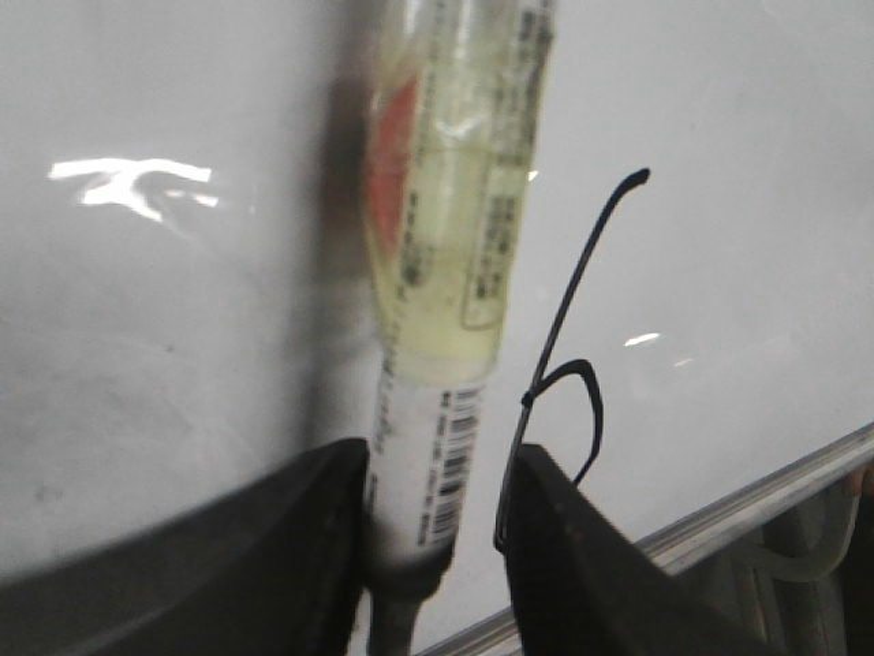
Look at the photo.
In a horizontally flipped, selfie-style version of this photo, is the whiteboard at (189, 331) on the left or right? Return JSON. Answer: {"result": "right"}
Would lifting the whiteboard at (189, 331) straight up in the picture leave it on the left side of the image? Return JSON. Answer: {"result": "yes"}
